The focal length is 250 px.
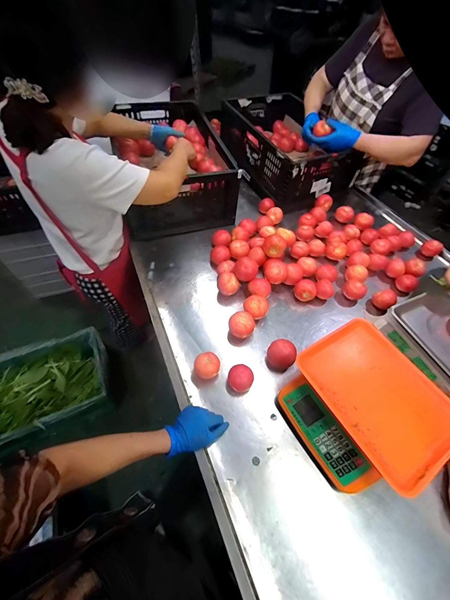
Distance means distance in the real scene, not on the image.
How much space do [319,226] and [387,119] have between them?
467mm

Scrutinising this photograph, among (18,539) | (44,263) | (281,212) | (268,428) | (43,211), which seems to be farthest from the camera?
(44,263)

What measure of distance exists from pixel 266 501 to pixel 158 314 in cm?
50.4

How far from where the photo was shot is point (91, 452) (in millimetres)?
405

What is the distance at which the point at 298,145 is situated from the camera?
49.33 inches

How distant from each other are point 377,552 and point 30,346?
61.48 inches

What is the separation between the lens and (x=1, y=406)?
1.153 metres

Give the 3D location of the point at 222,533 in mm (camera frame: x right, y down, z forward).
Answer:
(-5, 420, 455)

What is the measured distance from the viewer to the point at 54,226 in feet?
2.453

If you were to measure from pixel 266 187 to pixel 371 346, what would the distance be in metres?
0.791

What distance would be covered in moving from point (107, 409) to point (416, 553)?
4.184 ft

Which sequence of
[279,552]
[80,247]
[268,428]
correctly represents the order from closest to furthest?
1. [279,552]
2. [268,428]
3. [80,247]

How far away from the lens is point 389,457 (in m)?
0.460

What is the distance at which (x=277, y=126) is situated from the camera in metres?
1.298

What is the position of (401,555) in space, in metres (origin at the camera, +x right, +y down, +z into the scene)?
(0.321, 0.465, 0.460)

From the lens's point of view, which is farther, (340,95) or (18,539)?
(340,95)

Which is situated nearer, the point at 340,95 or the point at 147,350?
the point at 340,95

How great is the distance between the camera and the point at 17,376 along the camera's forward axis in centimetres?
126.7

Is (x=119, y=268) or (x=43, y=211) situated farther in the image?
(x=119, y=268)

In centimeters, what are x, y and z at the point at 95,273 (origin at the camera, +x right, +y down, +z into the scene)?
(-44.3, -9.1, 86.5)

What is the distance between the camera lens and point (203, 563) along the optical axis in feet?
2.802

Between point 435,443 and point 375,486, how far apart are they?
15.2cm

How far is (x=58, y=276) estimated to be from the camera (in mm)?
1637
